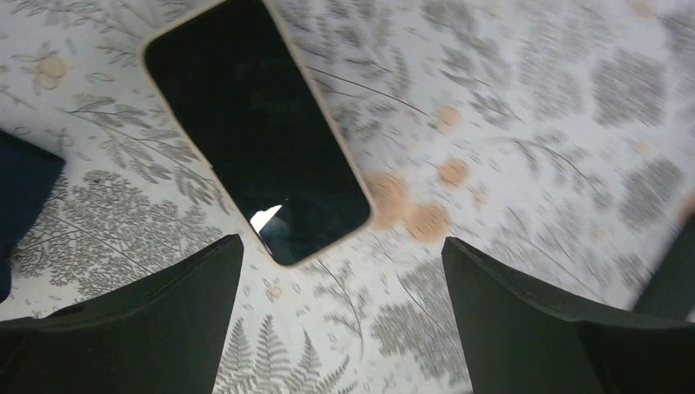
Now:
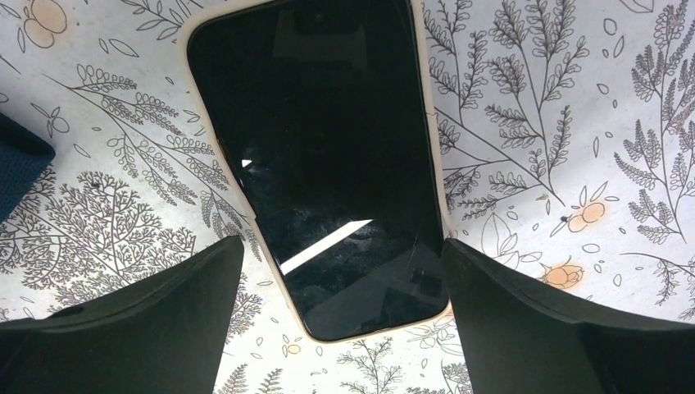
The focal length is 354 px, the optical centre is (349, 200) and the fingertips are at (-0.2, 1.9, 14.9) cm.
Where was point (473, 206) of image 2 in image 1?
[364, 131]
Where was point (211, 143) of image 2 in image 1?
[175, 128]
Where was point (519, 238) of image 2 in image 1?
[408, 149]
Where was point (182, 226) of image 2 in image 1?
[165, 200]
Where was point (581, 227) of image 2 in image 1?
[447, 129]
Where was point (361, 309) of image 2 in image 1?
[309, 231]
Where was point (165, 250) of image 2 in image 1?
[156, 224]
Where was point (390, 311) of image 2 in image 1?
[331, 228]
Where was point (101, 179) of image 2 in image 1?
[100, 175]
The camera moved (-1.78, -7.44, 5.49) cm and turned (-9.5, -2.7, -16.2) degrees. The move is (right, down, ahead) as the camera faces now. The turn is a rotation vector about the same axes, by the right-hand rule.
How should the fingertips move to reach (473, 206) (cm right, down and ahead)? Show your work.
Same point in image 1: (364, 131)
Lens distortion: small
Without the rotation = (364, 131) rotated by (9.5, 2.7, 16.2) degrees = (410, 78)
Disparity in y = 78 - 206 = -128 px
Pixels from centre = 78 - 200 = -122 px
Depth = (focal length × move down - pixels from centre × move ahead) / disparity = (354 × (-7.44) - (-122) × 5.49) / (-128) = (-2633.76 - (-669.78)) / (-128) = -1963.98 / (-128) = 15.3 cm
Right of the camera = (x - centre x) × depth / focal length = (473 - 349) × 15.3 / 354 = 5.4 cm
Down from the camera = (y - centre y) × depth / focal length = (206 - 200) × 15.3 / 354 = 0.3 cm
From the fingertips = (right, down, depth) - fingertips = (5.4, 0.3, 15.3) - (-0.2, 1.9, 14.9) = (5.6, -1.6, 0.4) cm
Would closing now pinch that exact spot? no
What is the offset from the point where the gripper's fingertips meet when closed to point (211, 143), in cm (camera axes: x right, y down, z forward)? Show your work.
Same point in image 1: (175, 128)
Lens distortion: small
Without the rotation = (175, 128) rotated by (9.5, 2.7, 16.2) degrees = (222, 21)
Disparity in y = 21 - 143 = -122 px
Pixels from centre = 21 - 200 = -179 px
Depth = (focal length × move down - pixels from centre × move ahead) / disparity = (354 × (-7.44) - (-179) × 5.49) / (-122) = (-2633.76 - (-982.71)) / (-122) = -1651.05 / (-122) = 13.5 cm
Right of the camera = (x - centre x) × depth / focal length = (211 - 349) × 13.5 / 354 = -5.3 cm
Down from the camera = (y - centre y) × depth / focal length = (143 - 200) × 13.5 / 354 = -2.2 cm
From the fingertips = (right, down, depth) - fingertips = (-5.3, -2.2, 13.5) - (-0.2, 1.9, 14.9) = (-5.1, -4.1, -1.4) cm
Would closing now pinch that exact spot? no
